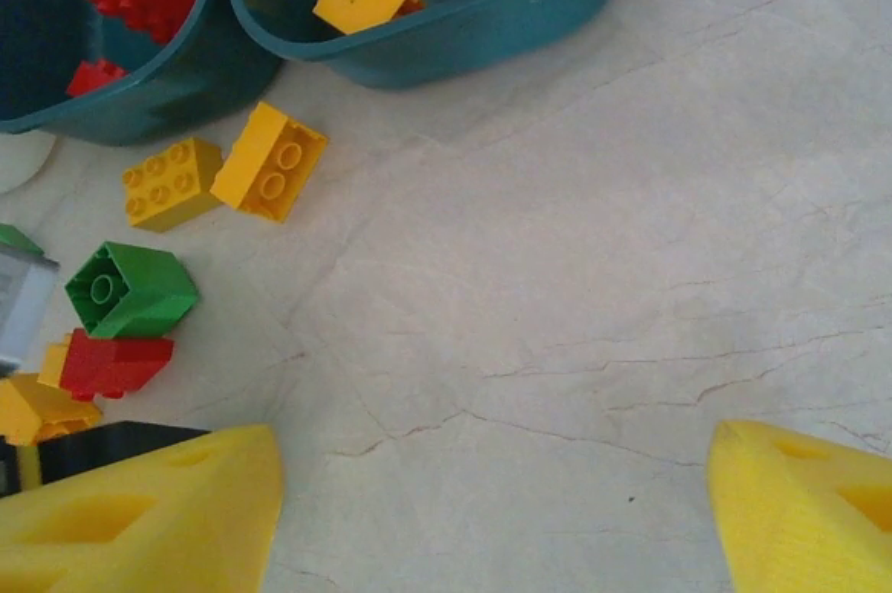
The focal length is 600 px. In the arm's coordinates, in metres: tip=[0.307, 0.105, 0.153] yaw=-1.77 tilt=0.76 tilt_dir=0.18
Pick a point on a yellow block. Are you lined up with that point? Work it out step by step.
Yellow block: pixel (169, 188)
Spot straight below the gripper: (617, 406)
Offset right in the picture ≈ -0.210 m
Offset up in the picture ≈ 0.102 m
Picture right, in the arm's axes = (cos(yaw), sin(yaw)) = (cos(-1.77), sin(-1.77)) = (-0.198, -0.980)
Picture up, in the arm's axes = (-sin(yaw), cos(yaw)) = (0.980, -0.198)
Move = offset right × picture right + offset up × picture up = -0.210 × (-0.198, -0.980) + 0.102 × (0.980, -0.198) = (0.142, 0.186) m
Target = tip + move = (0.307, 0.105) + (0.142, 0.186) = (0.449, 0.291) m
Distance to move = √(0.142² + 0.186²) = 0.234 m
Lined up (within 0.02 m)? 0.234 ≥ 0.02, so no
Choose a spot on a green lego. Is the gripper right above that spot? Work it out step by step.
Green lego: pixel (130, 291)
Spot straight below the gripper: (617, 406)
Offset right in the picture ≈ -0.201 m
Offset up in the picture ≈ 0.048 m
Picture right, in the arm's axes = (cos(yaw), sin(yaw)) = (cos(-1.77), sin(-1.77)) = (-0.198, -0.980)
Picture up, in the arm's axes = (-sin(yaw), cos(yaw)) = (0.980, -0.198)
Move = offset right × picture right + offset up × picture up = -0.201 × (-0.198, -0.980) + 0.048 × (0.980, -0.198) = (0.087, 0.187) m
Target = tip + move = (0.307, 0.105) + (0.087, 0.187) = (0.394, 0.292) m
Distance to move = √(0.087² + 0.187²) = 0.206 m
Lined up (within 0.02 m)? 0.206 ≥ 0.02, so no
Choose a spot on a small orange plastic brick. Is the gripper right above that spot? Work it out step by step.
Small orange plastic brick: pixel (270, 164)
Spot straight below the gripper: (617, 406)
Offset right in the picture ≈ -0.147 m
Offset up in the picture ≈ 0.106 m
Picture right, in the arm's axes = (cos(yaw), sin(yaw)) = (cos(-1.77), sin(-1.77)) = (-0.198, -0.980)
Picture up, in the arm's axes = (-sin(yaw), cos(yaw)) = (0.980, -0.198)
Move = offset right × picture right + offset up × picture up = -0.147 × (-0.198, -0.980) + 0.106 × (0.980, -0.198) = (0.133, 0.123) m
Target = tip + move = (0.307, 0.105) + (0.133, 0.123) = (0.440, 0.228) m
Distance to move = √(0.133² + 0.123²) = 0.181 m
Lined up (within 0.02 m)? 0.181 ≥ 0.02, so no
